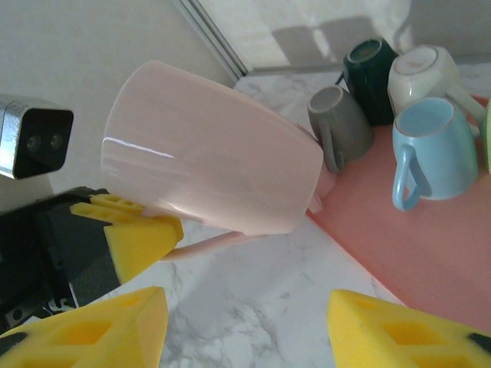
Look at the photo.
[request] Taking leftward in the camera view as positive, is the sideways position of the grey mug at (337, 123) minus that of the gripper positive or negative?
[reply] Negative.
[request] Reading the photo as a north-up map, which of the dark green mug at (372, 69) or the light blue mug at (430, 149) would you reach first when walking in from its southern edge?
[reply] The light blue mug.
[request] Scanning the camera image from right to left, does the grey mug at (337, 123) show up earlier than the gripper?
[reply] Yes.
